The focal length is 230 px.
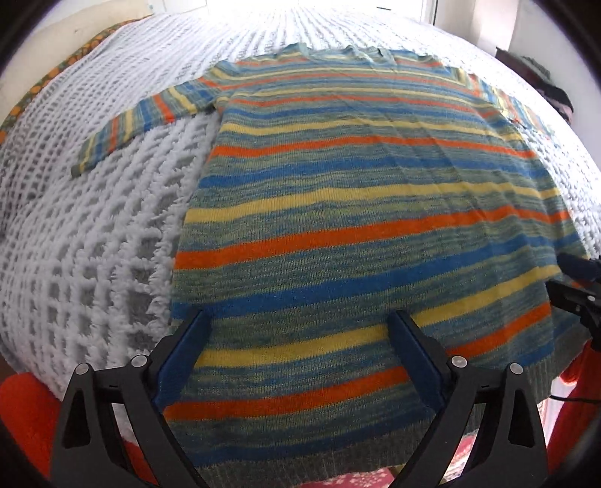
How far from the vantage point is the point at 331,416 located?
0.080 meters

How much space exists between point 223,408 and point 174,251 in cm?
8.8

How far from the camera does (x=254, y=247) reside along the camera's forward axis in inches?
4.50

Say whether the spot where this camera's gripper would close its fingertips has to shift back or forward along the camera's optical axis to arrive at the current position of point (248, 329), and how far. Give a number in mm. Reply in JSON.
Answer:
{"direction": "back", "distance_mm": 33}

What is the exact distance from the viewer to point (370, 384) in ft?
0.280

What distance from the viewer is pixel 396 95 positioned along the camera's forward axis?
0.627 feet

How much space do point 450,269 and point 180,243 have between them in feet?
0.481

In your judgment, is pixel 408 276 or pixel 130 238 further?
pixel 130 238

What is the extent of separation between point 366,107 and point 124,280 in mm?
234

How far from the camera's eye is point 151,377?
0.058 metres

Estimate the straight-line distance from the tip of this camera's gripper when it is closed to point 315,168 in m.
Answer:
0.087

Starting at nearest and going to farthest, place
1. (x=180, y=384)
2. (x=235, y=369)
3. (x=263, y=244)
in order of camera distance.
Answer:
(x=180, y=384) → (x=235, y=369) → (x=263, y=244)

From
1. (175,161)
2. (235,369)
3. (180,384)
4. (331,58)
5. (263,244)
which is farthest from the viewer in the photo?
(331,58)

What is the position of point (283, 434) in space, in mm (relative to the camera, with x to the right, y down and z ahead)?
(-6, 79, 77)

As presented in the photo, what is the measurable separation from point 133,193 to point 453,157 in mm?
260

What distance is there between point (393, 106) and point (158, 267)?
0.235 meters

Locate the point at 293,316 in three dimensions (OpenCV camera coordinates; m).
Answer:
(-0.002, 0.029, 0.099)

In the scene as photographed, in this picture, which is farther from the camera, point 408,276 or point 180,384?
point 408,276

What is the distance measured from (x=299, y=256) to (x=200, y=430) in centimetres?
9.8

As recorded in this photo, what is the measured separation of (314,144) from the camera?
15.0 centimetres

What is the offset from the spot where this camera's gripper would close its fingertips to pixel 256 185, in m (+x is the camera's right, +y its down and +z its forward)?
(-0.024, -0.074, 0.004)

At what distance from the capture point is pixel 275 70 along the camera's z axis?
248 millimetres

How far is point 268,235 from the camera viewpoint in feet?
0.384

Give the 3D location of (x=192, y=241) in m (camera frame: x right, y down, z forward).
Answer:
(-0.058, -0.005, 0.118)

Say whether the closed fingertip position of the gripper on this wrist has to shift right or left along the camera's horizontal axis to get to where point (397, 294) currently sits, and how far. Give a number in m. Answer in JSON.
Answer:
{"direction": "right", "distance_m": 0.047}

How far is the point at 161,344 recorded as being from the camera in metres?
0.075

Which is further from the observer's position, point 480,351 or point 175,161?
point 175,161
